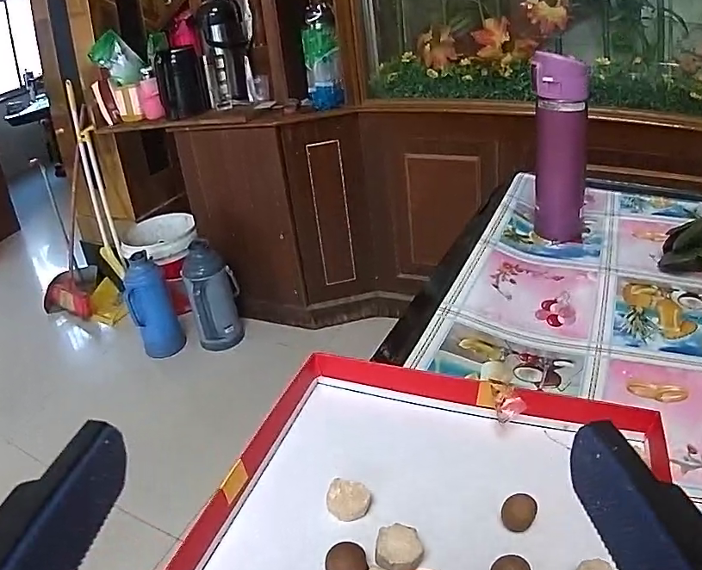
Determine whether pixel [141, 83] or pixel [110, 448] is closer to the camera. pixel [110, 448]
Okay, pixel [125, 384] versus pixel [448, 517]: which one's closer to the camera? pixel [448, 517]
Need the farther of pixel [133, 73] and pixel [143, 220] from the camera. pixel [143, 220]
Distance of pixel [125, 384] relative to pixel [133, 73]? roughly 3.5 ft
Please tell me the depth of pixel [401, 263] as seen from the camera. roughly 5.7 ft
What is the direct line distance between pixel [401, 263] and pixel [141, 83]? roughly 3.6 ft
Can you estimate how far pixel [448, 517] is from pixel [143, 220]? roughly 6.4 ft
